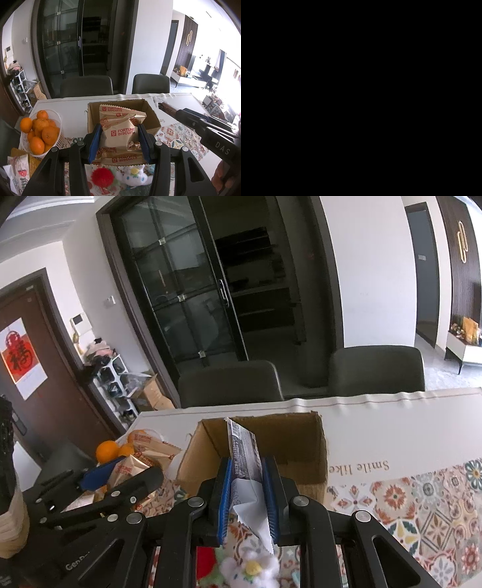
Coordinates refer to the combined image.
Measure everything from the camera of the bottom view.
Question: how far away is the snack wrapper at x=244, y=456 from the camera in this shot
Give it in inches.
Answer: About 4.6 in

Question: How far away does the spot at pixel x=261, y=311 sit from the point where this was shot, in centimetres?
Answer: About 302.5 cm

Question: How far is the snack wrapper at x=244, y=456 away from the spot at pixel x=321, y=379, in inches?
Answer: About 70.7 in

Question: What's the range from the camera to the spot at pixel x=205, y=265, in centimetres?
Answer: About 124.0 cm

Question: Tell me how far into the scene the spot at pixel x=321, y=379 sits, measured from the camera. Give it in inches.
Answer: About 69.0 in

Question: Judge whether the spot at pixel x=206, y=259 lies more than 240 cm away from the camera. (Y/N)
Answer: N

